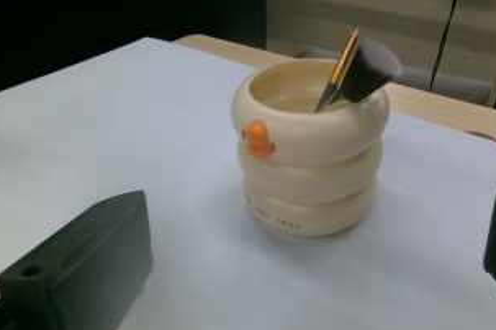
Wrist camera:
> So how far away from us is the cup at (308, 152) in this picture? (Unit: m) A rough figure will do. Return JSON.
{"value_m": 0.20}
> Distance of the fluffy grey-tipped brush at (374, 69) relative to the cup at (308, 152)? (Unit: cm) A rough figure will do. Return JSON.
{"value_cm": 6}
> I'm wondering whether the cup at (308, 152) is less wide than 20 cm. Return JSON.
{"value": true}
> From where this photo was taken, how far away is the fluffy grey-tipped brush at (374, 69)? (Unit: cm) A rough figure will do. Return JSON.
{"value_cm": 18}
